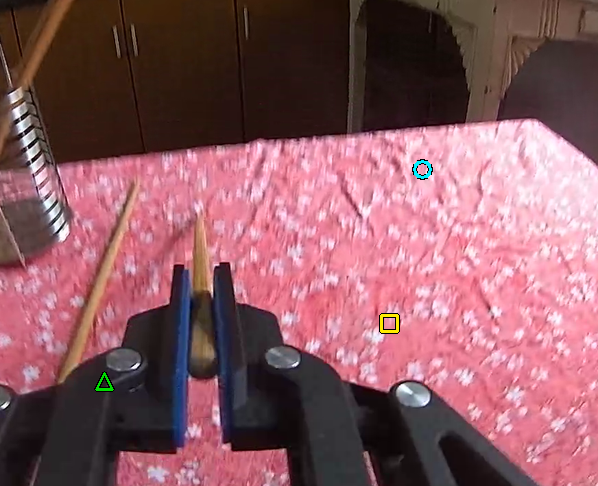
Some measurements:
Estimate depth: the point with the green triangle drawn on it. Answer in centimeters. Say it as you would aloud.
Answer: seven centimetres
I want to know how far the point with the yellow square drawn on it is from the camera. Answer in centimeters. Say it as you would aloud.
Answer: twenty-seven centimetres
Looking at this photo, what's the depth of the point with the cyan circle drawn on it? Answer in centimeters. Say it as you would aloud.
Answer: forty-two centimetres
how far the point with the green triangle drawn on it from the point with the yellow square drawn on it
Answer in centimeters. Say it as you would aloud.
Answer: twenty-two centimetres
